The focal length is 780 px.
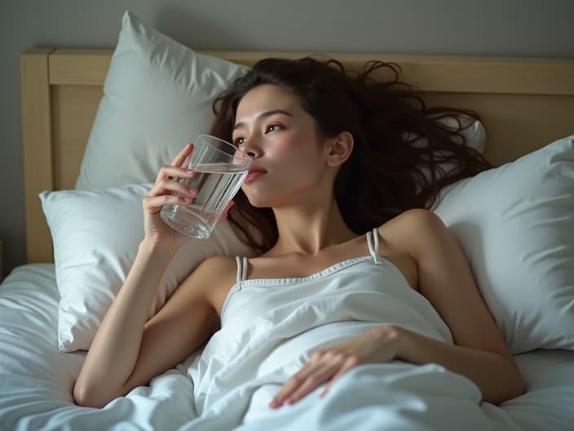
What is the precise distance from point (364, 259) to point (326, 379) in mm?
396

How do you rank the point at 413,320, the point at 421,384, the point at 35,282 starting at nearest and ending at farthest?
the point at 421,384 < the point at 413,320 < the point at 35,282

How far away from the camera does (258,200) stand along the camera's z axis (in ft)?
5.44

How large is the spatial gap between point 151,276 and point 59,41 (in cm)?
99

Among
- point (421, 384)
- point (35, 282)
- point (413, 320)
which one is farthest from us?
point (35, 282)

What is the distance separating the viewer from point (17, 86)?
7.48ft

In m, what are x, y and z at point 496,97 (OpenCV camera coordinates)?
(0.57, -0.32, 2.14)

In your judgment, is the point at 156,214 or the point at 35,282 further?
the point at 35,282

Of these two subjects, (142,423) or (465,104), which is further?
(465,104)

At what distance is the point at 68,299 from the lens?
68.2 inches

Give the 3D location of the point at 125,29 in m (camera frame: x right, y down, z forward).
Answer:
(-0.43, -0.49, 2.06)

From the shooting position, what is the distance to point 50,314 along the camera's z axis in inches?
71.5

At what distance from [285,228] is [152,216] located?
0.35 m

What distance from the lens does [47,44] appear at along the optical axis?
2.26 metres

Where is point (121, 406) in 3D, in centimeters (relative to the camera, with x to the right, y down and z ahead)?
(-30, 35, 143)

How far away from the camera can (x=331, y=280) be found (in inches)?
63.0

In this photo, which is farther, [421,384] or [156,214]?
[156,214]

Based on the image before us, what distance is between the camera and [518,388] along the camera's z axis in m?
1.52

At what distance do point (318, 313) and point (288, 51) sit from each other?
100 cm

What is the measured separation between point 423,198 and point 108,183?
811 millimetres

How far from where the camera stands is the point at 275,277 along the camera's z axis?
1667 mm

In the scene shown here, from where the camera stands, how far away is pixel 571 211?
5.65 ft

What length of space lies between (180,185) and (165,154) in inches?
22.1
